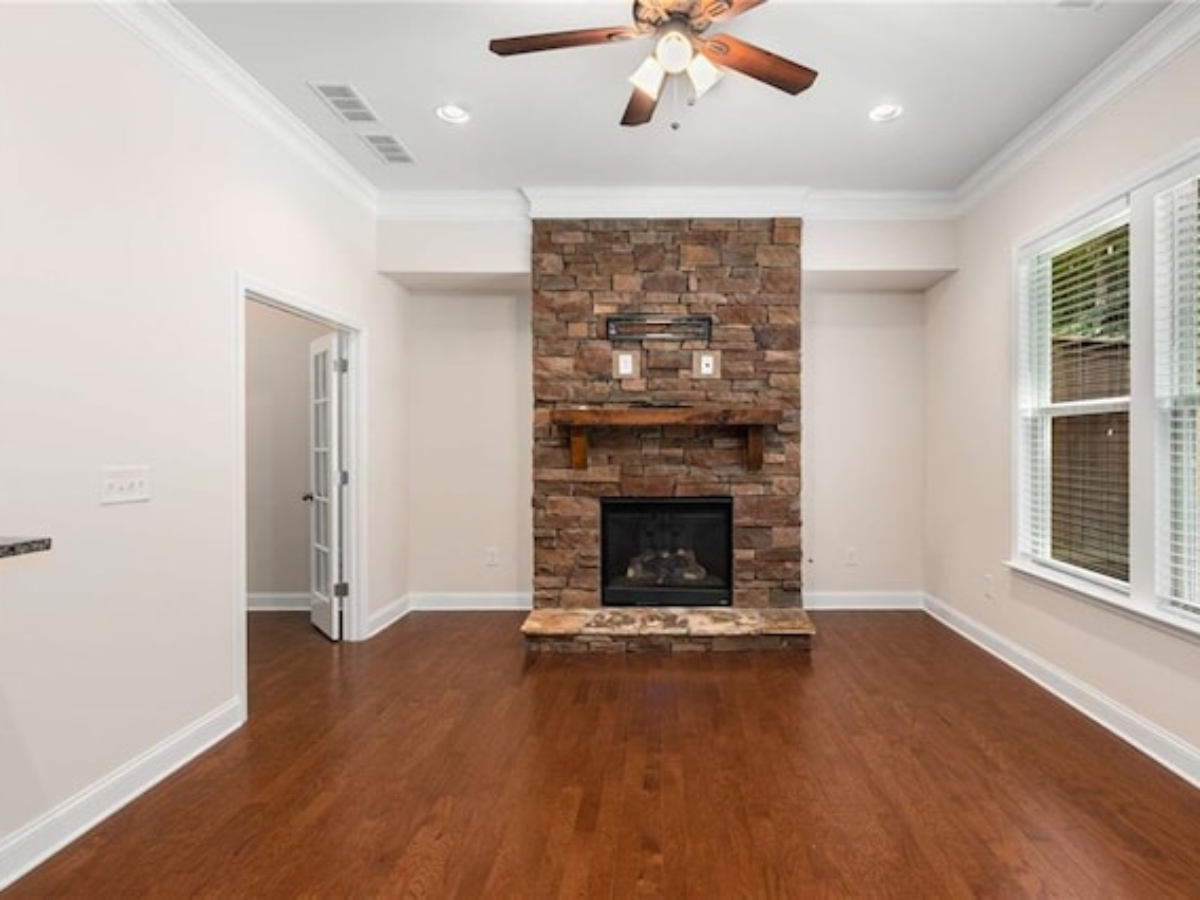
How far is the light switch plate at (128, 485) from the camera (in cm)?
223.8
